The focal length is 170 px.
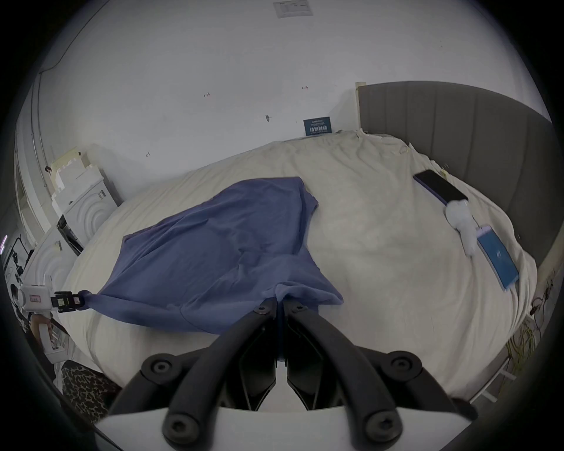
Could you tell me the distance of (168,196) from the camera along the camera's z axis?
69.1cm

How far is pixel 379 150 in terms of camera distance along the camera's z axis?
52.3 cm

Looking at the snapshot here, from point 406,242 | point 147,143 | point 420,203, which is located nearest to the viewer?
point 406,242

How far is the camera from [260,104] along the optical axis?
864 mm

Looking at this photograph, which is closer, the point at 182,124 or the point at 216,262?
the point at 216,262

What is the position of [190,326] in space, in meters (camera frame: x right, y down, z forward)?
(-0.136, 0.150, 0.195)

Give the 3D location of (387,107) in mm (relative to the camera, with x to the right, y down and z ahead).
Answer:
(469, -524, 520)

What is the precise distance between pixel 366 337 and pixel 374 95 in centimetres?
96.3

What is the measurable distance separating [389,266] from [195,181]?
84.8 centimetres

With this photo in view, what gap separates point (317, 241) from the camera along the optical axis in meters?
0.293

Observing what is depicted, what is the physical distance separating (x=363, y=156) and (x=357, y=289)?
486 millimetres

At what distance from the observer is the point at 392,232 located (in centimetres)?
26.4

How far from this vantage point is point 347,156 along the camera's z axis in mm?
534

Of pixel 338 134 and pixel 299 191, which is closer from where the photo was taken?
pixel 299 191

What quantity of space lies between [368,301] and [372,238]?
11.7 centimetres

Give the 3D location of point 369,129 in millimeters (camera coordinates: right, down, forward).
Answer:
(484, -536, 747)

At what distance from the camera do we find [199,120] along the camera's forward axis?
88.4 centimetres

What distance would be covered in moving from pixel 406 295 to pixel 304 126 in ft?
3.562

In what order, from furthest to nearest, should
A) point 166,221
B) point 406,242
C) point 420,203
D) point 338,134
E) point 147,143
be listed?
point 147,143
point 338,134
point 166,221
point 420,203
point 406,242

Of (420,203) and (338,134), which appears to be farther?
(338,134)

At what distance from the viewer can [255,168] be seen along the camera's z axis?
0.652 m

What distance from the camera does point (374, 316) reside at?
0.175 m

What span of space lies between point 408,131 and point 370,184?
0.369 metres
